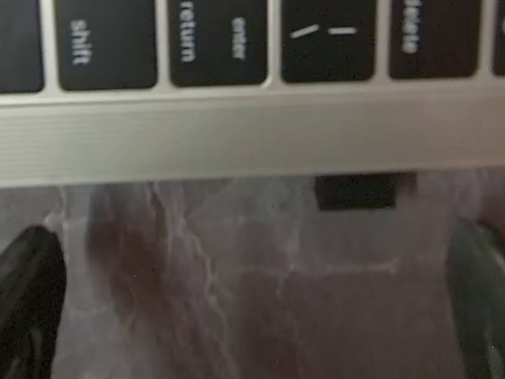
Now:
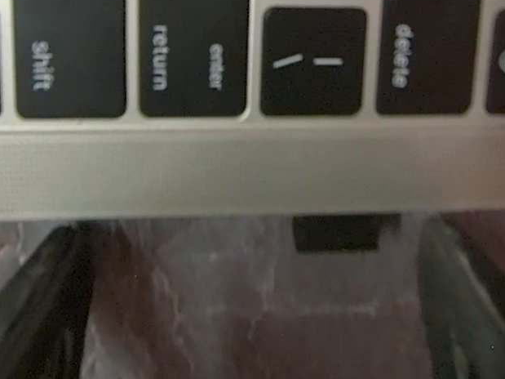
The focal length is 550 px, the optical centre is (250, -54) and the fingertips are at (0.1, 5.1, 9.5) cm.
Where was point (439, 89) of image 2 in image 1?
[447, 54]
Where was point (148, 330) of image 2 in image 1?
[182, 290]
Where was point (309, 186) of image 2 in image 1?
[328, 147]
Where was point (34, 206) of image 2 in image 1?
[77, 171]
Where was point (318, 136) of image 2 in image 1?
[336, 101]
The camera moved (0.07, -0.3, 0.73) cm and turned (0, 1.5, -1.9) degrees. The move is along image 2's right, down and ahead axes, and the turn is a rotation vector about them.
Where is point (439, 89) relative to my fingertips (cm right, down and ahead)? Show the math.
Same point in image 1: (447, 54)
Lens distortion: small, but non-square pixels can throw off triangulation
Depth by eye ~ 9.0 cm
Right of the camera = (x - centre x) * depth / focal length = (439 - 250) * 9.0 / 550 = 3.1 cm
Down from the camera = (y - centre y) * depth / focal length = (89 - (-54)) * 9.0 / 550 = 2.3 cm
From the fingertips = (right, down, depth) - fingertips = (3.1, 2.3, 9.0) - (0.1, 5.1, 9.5) = (3.0, -2.8, -0.5) cm
If I closed now, would that point be between the fingertips? no
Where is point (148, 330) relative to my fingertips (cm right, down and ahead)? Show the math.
Same point in image 1: (182, 290)
Lens distortion: small
Without the rotation = (182, 290) rotated by (0, -1.5, 1.9) degrees = (156, 289)
Disparity in y = 289 - 330 = -41 px
Pixels from centre = 289 - (-54) = 343 px
Depth = (focal length * move down - pixels from centre * move ahead) / disparity = (550 * (-0.3) - 343 * 0.73) / (-41) = (-165 - 250.39) / (-41) = -415.39 / (-41) = 10.1 cm
Right of the camera ~ -1.9 cm
Down from the camera ~ 6.6 cm
From the fingertips = (right, down, depth) - fingertips = (-1.9, 6.6, 10.1) - (0.1, 5.1, 9.5) = (-2.0, 1.5, 0.6) cm
If I closed now, would that point be between the fingertips? maybe
